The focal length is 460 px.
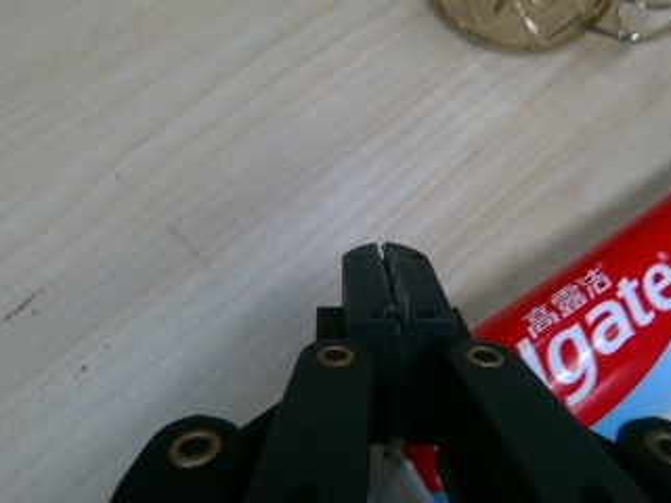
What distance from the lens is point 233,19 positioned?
17.1 cm

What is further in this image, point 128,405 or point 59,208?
point 59,208

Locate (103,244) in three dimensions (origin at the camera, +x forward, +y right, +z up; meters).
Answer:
(0.133, -0.068, 0.002)

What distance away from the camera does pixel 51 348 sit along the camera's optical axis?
121 mm

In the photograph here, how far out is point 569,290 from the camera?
0.114 meters

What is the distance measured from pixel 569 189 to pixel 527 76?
1.91 inches

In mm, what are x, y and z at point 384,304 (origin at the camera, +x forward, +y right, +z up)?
(81, 9, -10)

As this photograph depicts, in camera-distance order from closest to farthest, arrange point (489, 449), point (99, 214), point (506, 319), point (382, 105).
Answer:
point (489, 449) < point (506, 319) < point (99, 214) < point (382, 105)

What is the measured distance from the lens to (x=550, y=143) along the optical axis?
15.4 centimetres

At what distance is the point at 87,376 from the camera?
0.119m

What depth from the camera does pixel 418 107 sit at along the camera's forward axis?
0.517ft

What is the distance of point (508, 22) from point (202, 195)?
0.401 feet

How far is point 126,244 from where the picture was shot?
134 mm

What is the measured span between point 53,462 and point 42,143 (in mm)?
97

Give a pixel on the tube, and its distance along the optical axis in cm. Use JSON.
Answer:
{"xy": [634, 304], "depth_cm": 11.1}

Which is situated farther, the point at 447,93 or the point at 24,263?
the point at 447,93

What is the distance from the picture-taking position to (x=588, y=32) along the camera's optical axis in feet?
0.576

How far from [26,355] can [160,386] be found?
37 mm
